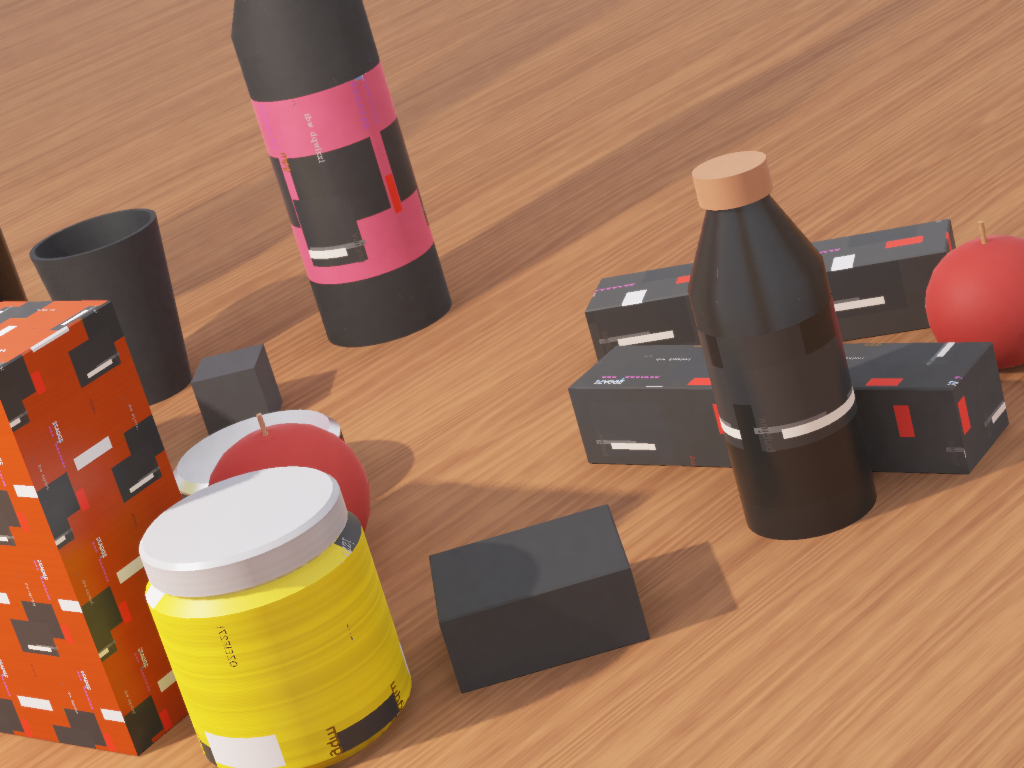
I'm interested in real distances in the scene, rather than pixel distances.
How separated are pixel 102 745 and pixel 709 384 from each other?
30.2cm

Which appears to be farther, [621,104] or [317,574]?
[621,104]

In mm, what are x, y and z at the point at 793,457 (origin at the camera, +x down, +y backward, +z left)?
(30, -873, -113)

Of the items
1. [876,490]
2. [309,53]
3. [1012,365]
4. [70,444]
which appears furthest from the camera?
[309,53]

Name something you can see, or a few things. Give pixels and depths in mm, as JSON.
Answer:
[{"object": "box", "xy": [891, 384], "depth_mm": 904}, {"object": "bottle", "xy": [775, 358], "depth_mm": 856}]

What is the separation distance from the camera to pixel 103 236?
4.180 ft

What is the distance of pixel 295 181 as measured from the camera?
3.985ft

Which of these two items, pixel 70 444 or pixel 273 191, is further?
pixel 273 191

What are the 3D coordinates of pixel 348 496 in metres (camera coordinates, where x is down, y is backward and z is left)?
(0.049, -0.954, 0.072)

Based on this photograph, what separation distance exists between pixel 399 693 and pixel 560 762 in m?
0.083

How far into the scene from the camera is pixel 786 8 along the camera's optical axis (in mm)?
1712

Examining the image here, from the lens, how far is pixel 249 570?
78.7 centimetres

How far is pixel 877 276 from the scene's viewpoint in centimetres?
104.6

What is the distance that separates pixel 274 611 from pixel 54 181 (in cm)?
112.0

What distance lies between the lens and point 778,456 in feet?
2.866

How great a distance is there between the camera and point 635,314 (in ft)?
3.554

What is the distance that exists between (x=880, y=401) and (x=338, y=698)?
0.263 metres

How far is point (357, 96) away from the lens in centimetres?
119.7
